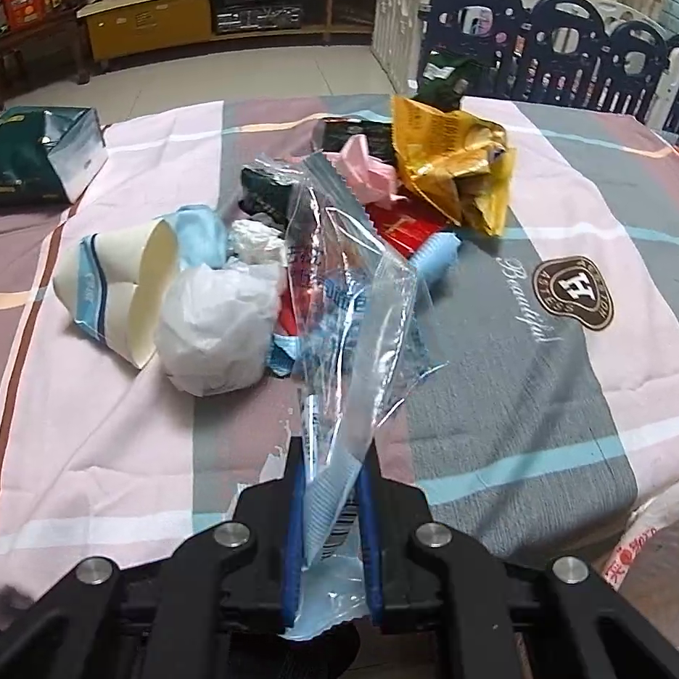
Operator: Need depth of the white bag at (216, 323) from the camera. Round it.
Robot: 9 in
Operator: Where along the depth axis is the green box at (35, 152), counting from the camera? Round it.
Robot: 13 in
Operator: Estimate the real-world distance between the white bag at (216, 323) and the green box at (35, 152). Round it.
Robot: 12 in
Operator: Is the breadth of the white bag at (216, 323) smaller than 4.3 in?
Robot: Yes
